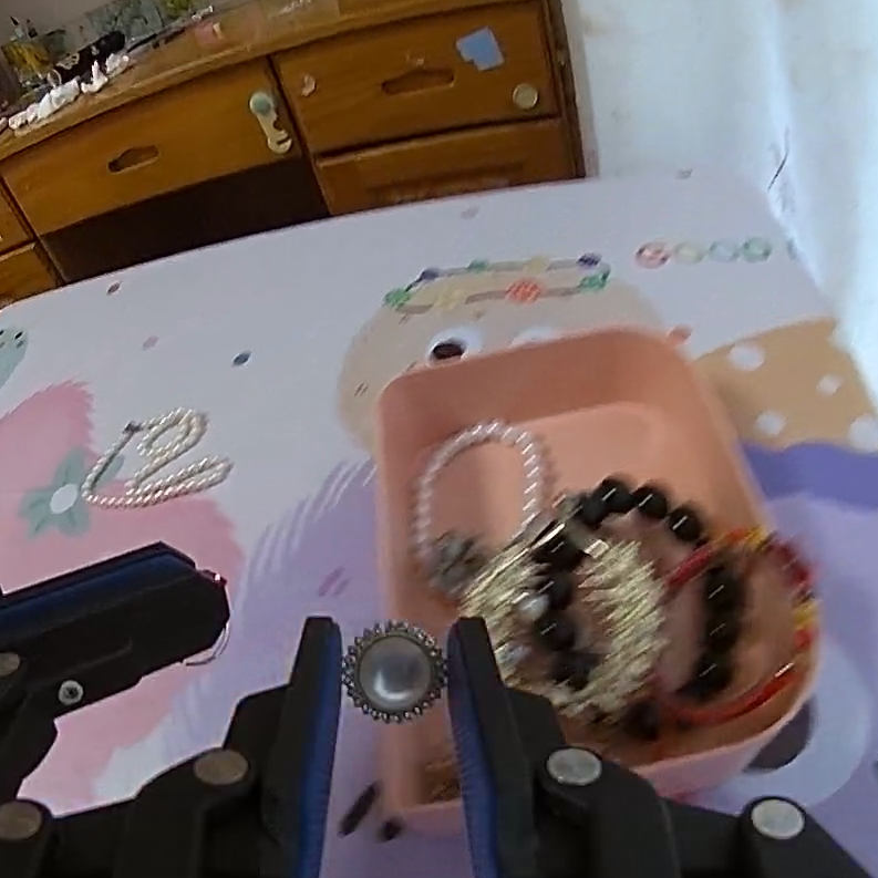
Is a gripper opening of 45 millimetres too small to fit around the round pearl brooch? (yes/no)
no
To reach the pink tray @ (678, 373), which way would the round pearl brooch need to slide across the image, right or left?
right
Is the pink tray @ (678, 373) a place that the round pearl brooch reaches by moving closer to the camera or farther from the camera?
farther
Toward the round pearl brooch in the image: is the pink tray @ (678, 373) moved up or down?
down
